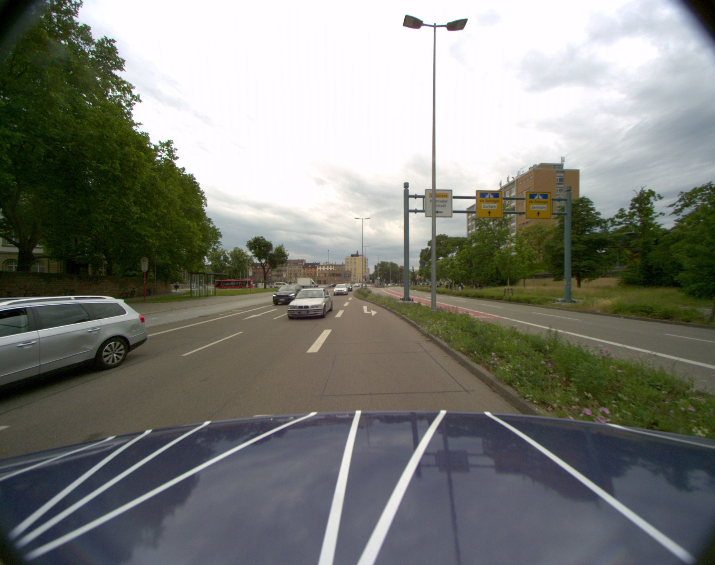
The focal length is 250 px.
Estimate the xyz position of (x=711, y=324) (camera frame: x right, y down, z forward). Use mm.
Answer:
(13222, 1479, 9417)

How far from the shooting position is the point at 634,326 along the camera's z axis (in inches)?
394

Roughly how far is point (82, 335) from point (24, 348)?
0.78 meters

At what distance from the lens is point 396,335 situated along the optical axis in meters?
8.02

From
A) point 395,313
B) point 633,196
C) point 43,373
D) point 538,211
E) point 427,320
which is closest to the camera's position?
point 43,373

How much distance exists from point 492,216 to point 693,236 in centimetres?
795

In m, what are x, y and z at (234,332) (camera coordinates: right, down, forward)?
(-4.74, 1.78, 9.61)

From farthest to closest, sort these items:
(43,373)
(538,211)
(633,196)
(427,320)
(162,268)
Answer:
1. (162,268)
2. (633,196)
3. (538,211)
4. (427,320)
5. (43,373)

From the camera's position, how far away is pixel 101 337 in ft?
16.0

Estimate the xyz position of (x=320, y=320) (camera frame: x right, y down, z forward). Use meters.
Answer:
(-1.78, 1.61, 11.68)

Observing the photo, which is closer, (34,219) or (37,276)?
(37,276)

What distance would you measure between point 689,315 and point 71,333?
18991 millimetres

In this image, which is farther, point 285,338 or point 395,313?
point 395,313

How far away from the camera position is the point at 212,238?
40.9 meters

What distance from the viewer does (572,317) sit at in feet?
40.8

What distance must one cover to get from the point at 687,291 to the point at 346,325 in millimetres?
24222

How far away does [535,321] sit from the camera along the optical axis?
10.9 metres

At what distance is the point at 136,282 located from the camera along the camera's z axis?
28.9 m

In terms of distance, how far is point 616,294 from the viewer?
2092 cm

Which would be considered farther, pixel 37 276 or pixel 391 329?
pixel 37 276

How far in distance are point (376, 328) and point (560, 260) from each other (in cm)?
3057

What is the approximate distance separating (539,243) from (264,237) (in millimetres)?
67627

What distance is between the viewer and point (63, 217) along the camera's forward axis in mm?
18637
